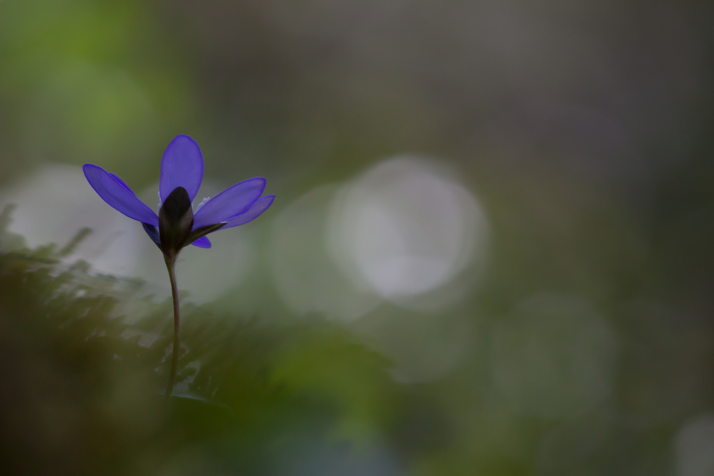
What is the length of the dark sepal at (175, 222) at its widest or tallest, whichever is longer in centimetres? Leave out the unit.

1.1

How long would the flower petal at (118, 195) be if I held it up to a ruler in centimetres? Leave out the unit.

1.2

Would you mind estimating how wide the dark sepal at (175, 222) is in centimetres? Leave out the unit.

0.5

